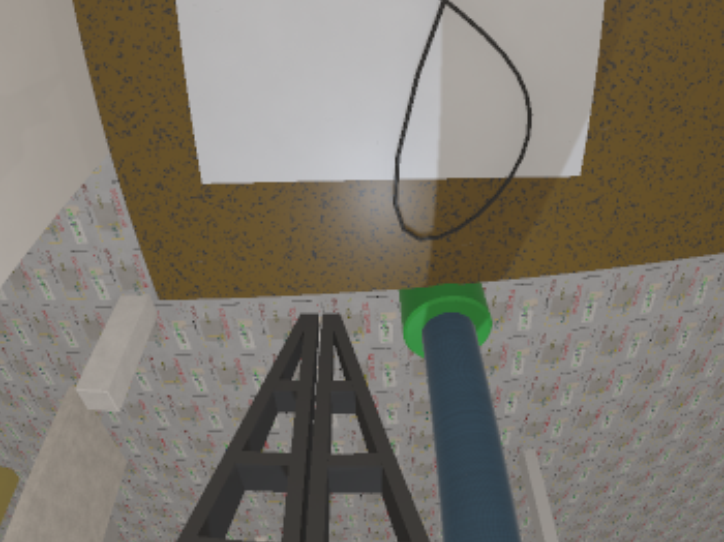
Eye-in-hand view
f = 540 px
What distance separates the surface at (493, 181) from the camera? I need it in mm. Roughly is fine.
457
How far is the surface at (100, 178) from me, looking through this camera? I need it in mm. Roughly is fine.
1478
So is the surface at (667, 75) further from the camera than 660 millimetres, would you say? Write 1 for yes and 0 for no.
0
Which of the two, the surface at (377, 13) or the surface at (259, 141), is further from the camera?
surface at (259, 141)
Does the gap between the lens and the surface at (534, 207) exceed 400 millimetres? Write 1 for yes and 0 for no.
1
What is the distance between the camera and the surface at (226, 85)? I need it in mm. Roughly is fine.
399
